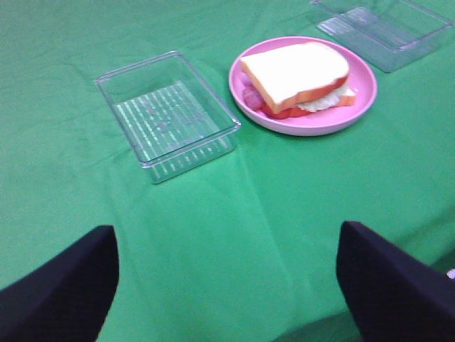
- How far am I from the plate located at <325, 121>, measured at the fingertips (mm)? Leave out the unit.
= 407
